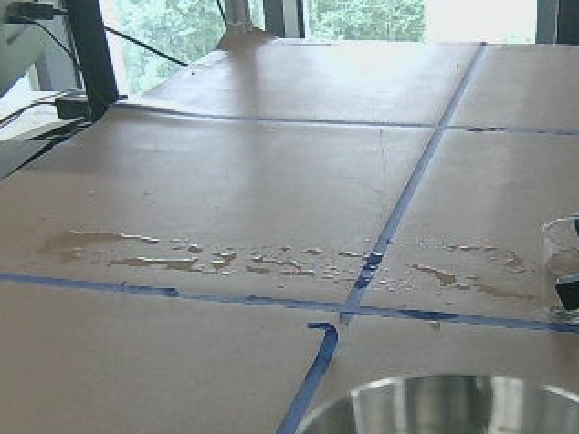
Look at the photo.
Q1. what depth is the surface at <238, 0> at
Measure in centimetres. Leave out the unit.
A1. 134.3

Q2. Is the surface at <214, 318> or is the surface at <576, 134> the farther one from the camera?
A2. surface at <576, 134>

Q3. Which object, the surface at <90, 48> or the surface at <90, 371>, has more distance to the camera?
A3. surface at <90, 48>

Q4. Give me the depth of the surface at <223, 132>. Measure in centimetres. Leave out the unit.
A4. 97.0

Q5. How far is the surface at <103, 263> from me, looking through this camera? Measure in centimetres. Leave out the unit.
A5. 68.8

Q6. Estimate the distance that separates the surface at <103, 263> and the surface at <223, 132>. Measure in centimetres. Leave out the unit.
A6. 31.9

